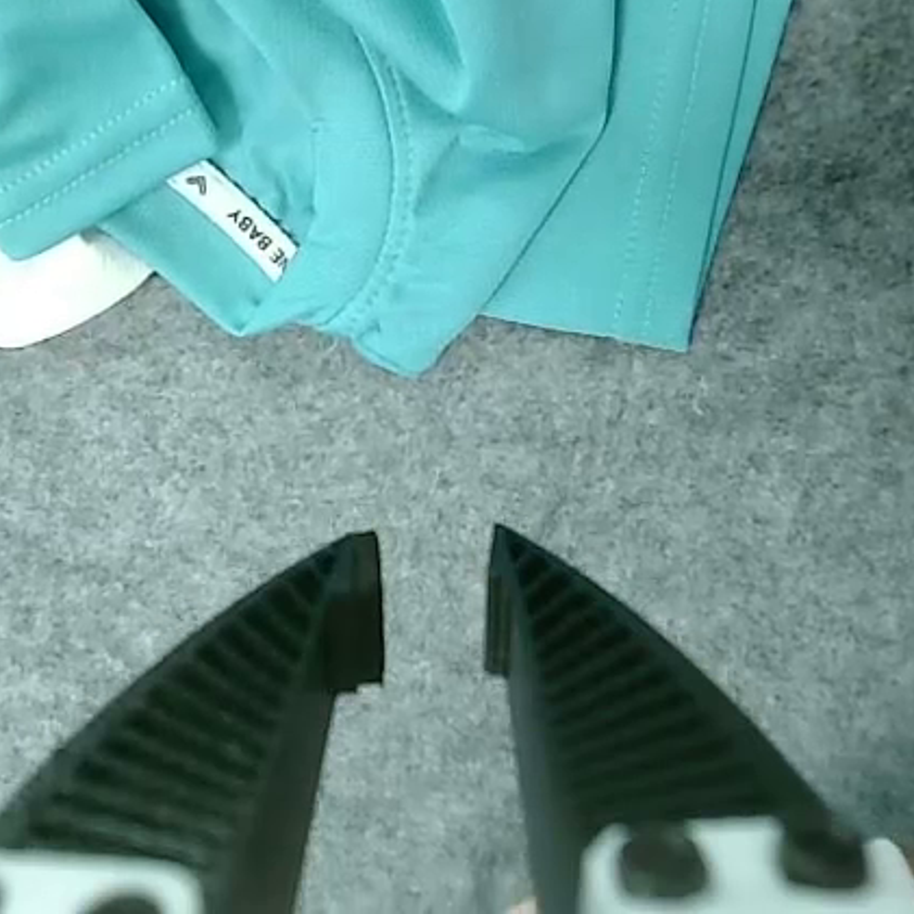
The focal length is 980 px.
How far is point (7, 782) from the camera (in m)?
0.28
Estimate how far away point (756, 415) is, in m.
0.23
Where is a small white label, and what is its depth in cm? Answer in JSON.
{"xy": [202, 185], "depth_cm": 23.1}
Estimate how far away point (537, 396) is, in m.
0.24
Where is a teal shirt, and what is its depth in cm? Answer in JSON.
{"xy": [480, 83], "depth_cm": 19.9}
